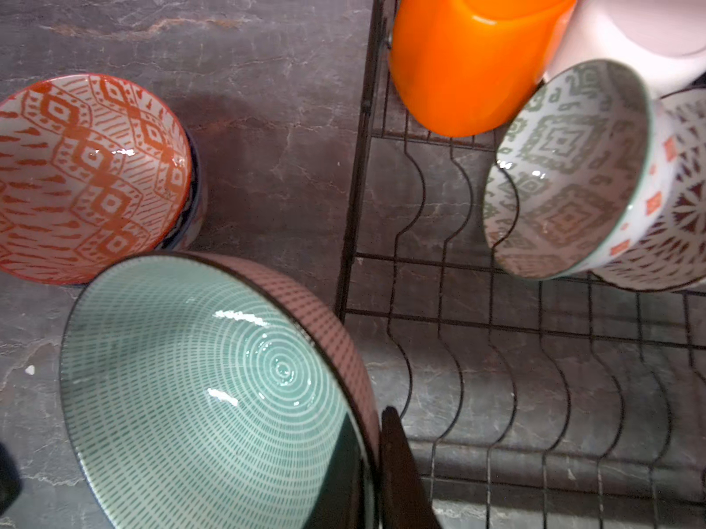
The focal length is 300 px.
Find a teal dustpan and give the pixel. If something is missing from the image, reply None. None
What's the camera depth reading for the pale grey-green bowl at (x=204, y=384)? If something is missing from the image, reply None. I'd say 133 millimeters.
